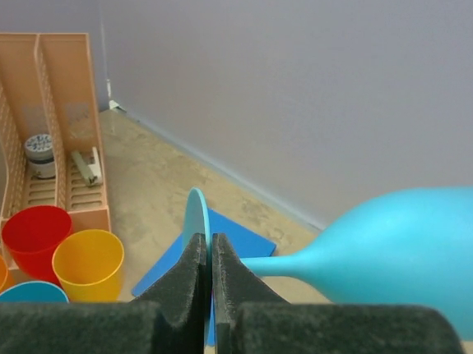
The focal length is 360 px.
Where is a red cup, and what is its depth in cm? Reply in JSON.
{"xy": [38, 227], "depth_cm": 48.7}
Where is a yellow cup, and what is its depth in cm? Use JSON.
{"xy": [89, 255], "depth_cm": 47.1}
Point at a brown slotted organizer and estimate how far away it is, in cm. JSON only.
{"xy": [54, 65], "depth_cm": 63.5}
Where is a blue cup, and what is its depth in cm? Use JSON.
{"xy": [35, 291], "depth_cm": 39.9}
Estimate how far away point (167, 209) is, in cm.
72.6
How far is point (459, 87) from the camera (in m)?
0.453
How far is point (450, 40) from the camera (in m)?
0.431
